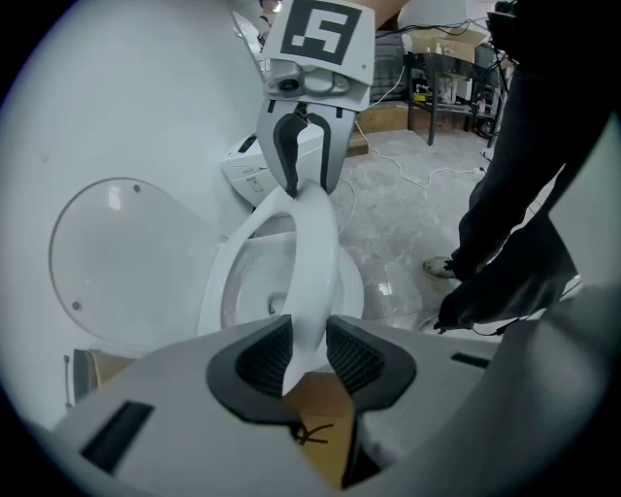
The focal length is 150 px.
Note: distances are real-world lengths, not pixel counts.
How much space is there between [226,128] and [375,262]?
4.104 ft

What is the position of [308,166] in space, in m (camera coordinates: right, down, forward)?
(-0.010, -0.414, 0.679)

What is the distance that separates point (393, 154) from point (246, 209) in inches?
50.12

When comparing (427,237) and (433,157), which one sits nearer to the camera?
(427,237)

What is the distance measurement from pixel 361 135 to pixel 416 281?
1331 millimetres

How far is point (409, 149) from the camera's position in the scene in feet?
3.382

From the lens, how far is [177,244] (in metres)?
0.274

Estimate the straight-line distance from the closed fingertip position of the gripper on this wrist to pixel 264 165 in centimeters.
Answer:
72.6

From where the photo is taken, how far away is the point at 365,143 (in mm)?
1050

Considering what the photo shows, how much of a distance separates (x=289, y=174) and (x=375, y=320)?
25.55 inches

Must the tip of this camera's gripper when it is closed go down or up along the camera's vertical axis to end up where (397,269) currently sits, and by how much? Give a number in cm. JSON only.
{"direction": "down", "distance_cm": 4.5}

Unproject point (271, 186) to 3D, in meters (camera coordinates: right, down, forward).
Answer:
(-0.208, -0.333, 0.737)

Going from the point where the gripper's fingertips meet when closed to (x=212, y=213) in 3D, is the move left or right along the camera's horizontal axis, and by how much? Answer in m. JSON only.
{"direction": "left", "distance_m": 0.510}

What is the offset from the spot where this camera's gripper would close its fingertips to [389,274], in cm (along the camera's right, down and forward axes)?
(36.9, 6.7, 52.9)

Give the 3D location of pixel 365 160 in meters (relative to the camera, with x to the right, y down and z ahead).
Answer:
(0.463, -0.740, 1.076)

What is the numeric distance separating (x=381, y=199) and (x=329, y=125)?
2.883 ft

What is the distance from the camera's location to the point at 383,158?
103.8 cm

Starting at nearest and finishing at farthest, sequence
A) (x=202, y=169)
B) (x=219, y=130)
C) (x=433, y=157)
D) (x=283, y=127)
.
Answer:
(x=283, y=127)
(x=202, y=169)
(x=219, y=130)
(x=433, y=157)

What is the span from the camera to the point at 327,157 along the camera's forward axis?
128mm

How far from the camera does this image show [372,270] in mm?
672

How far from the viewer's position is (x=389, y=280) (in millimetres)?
627

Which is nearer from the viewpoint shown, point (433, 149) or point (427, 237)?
point (427, 237)

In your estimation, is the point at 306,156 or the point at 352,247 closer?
the point at 306,156

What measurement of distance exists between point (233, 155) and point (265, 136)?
0.696 meters

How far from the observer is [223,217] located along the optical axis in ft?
2.410

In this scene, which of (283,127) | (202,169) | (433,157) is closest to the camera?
(283,127)

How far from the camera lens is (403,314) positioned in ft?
1.772
